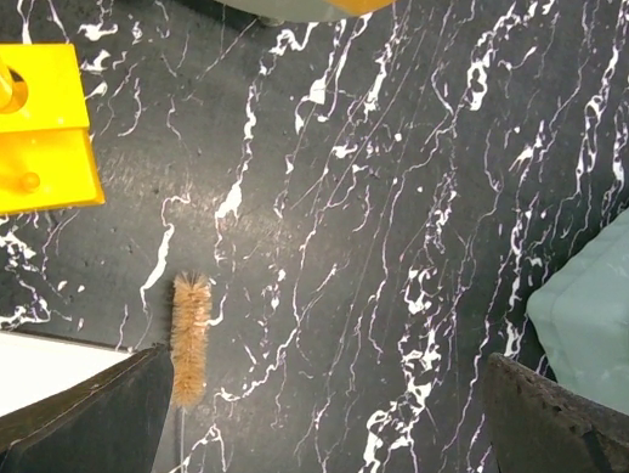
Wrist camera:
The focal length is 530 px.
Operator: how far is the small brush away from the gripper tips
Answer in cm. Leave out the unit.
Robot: 23.3
